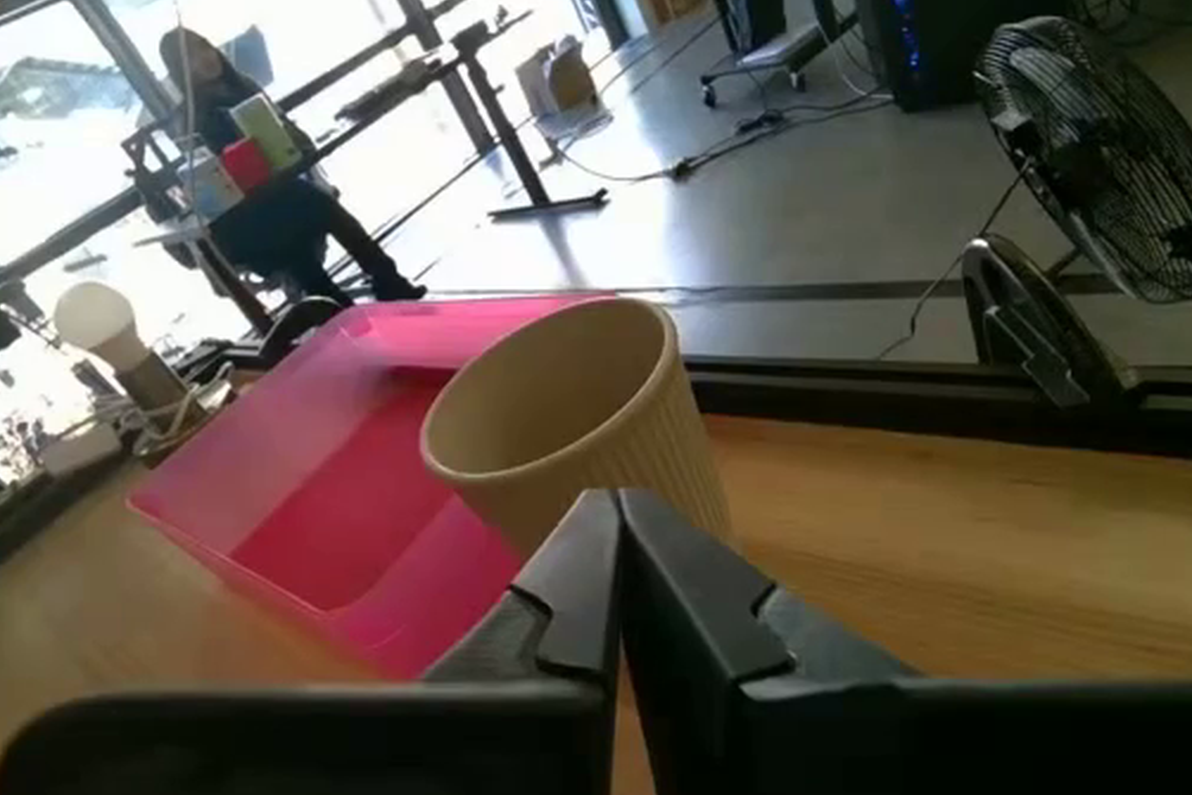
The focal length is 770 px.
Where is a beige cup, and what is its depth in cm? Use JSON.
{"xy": [563, 418], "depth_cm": 26.9}
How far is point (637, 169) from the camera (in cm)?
332.2
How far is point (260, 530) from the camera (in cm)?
46.8
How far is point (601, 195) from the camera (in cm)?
328.6
